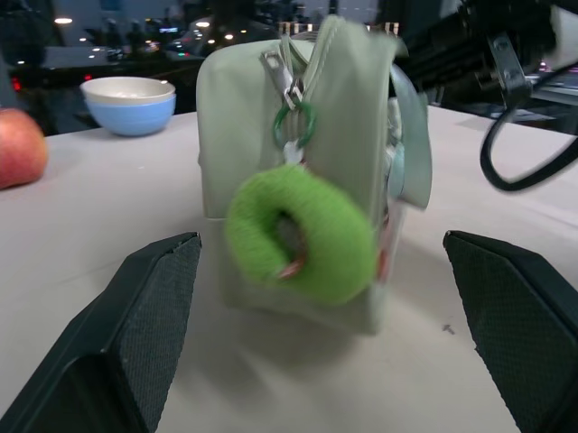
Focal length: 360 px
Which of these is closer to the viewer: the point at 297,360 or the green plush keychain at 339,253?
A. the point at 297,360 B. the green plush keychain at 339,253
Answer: B. the green plush keychain at 339,253
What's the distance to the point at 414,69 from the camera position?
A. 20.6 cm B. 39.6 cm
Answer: A. 20.6 cm
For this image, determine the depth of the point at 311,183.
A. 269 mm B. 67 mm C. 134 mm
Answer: C. 134 mm
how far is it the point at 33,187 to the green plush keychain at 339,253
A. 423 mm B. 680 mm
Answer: A. 423 mm
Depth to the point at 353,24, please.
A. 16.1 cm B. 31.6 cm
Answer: A. 16.1 cm
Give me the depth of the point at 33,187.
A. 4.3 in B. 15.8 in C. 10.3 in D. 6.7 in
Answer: B. 15.8 in
